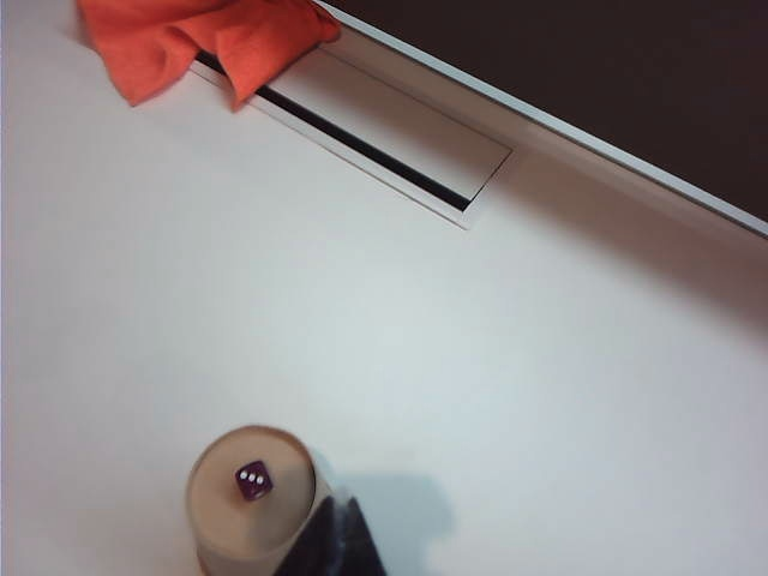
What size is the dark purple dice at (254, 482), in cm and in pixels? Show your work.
Actual size ≈ 1.4 cm
Edges: (246, 465), (261, 496)
Size in pixels = √((261 - 246)² + (496 - 465)²) = 34 px
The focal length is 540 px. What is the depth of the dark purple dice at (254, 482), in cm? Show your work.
Distance from the camera = focal length · actual size / size in pixels = 540 · 1.4 / 34 = 22.2 cm
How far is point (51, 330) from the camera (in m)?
0.351
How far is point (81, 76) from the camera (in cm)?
48.2
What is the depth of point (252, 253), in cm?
40.1
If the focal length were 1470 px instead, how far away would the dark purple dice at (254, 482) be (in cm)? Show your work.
Distance from the camera = focal length · actual size / size in pixels = 1470 · 1.4 / 34 = 60.5 cm
